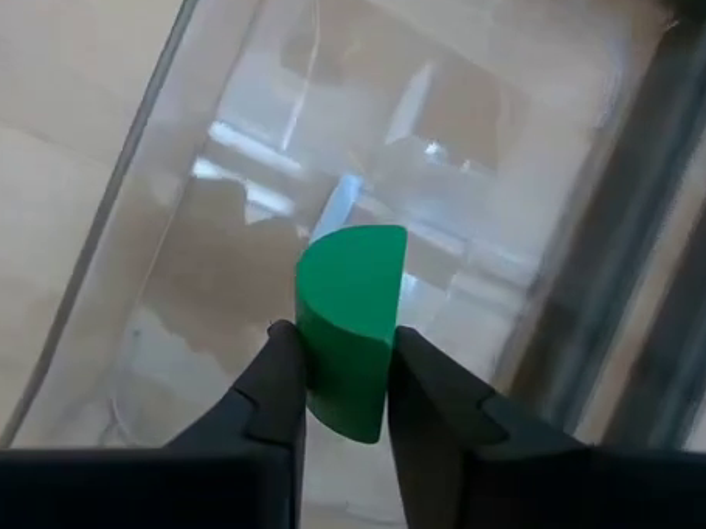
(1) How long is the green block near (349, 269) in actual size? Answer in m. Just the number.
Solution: 0.04
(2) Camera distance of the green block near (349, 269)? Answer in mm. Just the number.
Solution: 107
